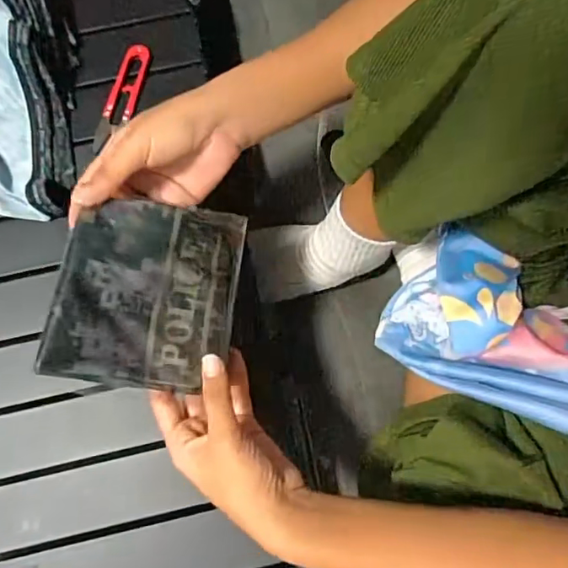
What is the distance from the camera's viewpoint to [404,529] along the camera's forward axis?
1.050ft

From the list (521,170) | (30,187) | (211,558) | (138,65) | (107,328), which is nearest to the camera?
(521,170)

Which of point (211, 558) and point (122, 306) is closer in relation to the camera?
point (122, 306)

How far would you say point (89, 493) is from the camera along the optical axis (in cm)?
43.4

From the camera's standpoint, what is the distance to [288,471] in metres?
0.35

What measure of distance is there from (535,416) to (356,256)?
195 mm

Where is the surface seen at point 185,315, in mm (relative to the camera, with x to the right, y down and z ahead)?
(-67, 22, 357)

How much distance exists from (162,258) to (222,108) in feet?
0.36

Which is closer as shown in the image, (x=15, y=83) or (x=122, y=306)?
(x=122, y=306)

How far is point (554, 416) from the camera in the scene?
39.6 cm

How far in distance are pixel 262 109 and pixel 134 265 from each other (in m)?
0.14

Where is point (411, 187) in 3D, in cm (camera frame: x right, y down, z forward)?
(8.3, -6.3, 34.6)

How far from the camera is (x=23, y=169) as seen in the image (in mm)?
481

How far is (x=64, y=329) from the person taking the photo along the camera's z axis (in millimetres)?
316

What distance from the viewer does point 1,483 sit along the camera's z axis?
0.44 m

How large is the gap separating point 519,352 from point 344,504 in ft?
0.66

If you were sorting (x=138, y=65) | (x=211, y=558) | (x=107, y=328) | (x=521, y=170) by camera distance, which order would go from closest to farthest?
(x=521, y=170) < (x=107, y=328) < (x=211, y=558) < (x=138, y=65)

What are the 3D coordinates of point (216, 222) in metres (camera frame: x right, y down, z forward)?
(-0.048, -0.043, 0.371)

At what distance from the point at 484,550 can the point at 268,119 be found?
0.31 metres

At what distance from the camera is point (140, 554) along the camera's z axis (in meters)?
0.43

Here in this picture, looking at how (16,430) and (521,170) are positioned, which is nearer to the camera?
(521,170)

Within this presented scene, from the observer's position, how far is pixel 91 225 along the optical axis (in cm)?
33.6

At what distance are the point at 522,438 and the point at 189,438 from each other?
243 mm
